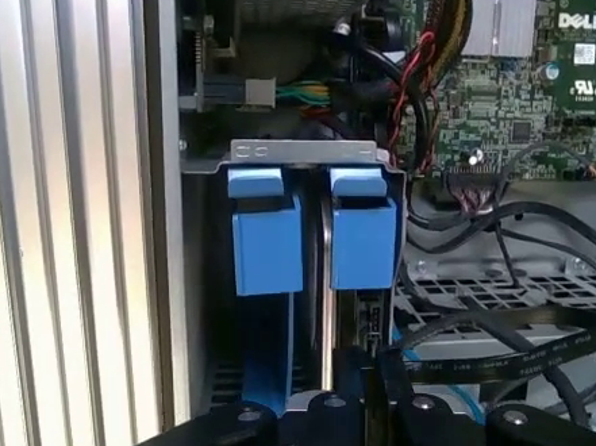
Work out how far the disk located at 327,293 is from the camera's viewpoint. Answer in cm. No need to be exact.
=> Close to 18 cm.
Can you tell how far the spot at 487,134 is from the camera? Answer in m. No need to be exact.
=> Its depth is about 0.30 m.
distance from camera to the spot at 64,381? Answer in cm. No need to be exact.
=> Around 33 cm.
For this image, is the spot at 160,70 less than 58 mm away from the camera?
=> no
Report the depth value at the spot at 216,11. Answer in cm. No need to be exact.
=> Around 18 cm.
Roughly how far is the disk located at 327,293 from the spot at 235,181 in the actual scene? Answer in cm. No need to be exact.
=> approx 5 cm
